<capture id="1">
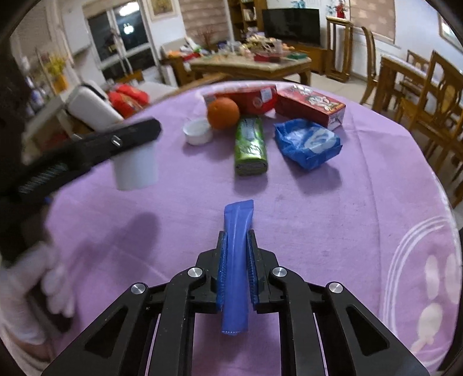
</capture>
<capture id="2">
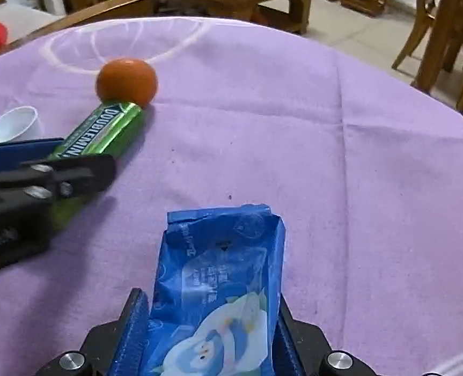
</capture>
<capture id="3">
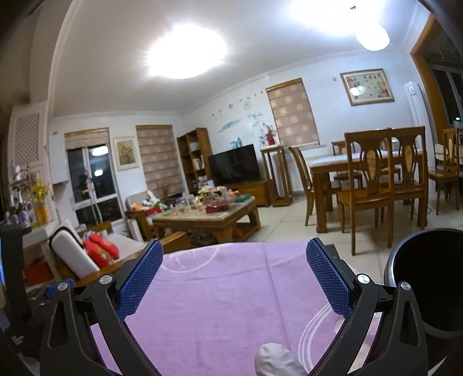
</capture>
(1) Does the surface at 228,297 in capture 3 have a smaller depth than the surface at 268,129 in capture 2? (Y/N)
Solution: N.
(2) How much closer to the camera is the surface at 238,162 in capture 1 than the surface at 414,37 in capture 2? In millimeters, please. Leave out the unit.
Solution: 1464
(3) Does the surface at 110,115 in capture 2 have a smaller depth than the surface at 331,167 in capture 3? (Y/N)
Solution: Y.
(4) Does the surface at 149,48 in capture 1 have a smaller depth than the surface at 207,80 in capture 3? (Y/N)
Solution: Y.
